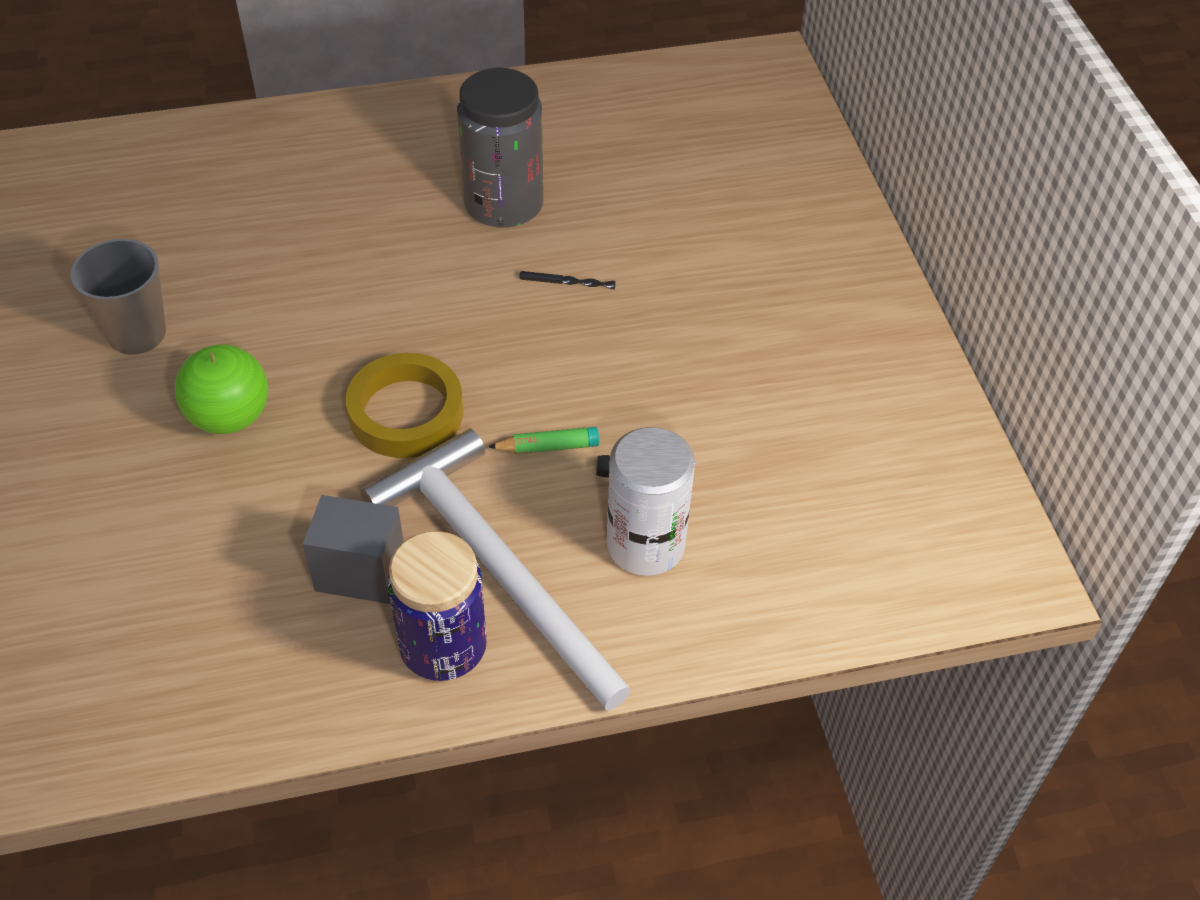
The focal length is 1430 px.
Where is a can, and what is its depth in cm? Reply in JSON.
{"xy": [649, 500], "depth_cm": 109.7}
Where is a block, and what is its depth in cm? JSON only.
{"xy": [352, 547], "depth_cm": 111.5}
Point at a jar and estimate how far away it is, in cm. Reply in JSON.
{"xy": [501, 147], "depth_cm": 135.0}
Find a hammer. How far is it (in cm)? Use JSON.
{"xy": [497, 557], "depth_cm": 116.4}
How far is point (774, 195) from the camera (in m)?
1.476
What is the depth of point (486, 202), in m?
1.408
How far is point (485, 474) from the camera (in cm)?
124.7
